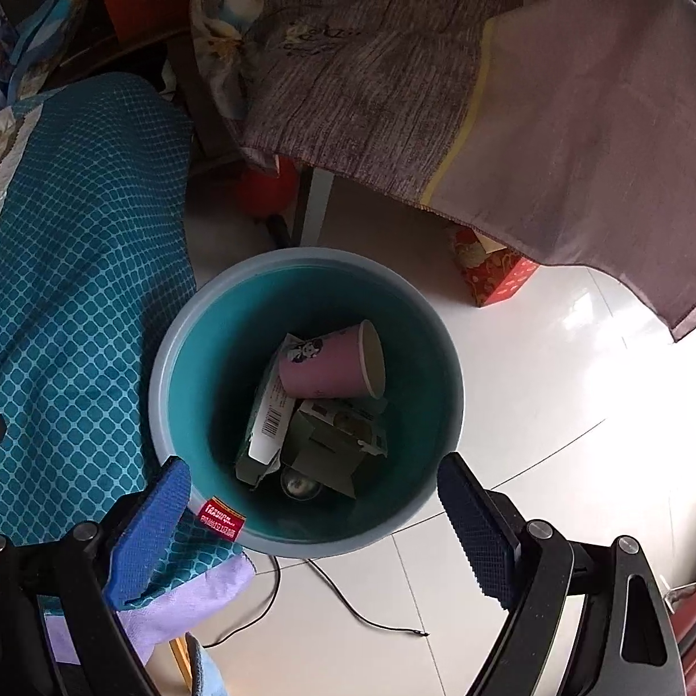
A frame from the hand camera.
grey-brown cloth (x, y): (490, 114)
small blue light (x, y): Not in the image
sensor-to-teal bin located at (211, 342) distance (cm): 30.4
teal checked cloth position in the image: (81, 285)
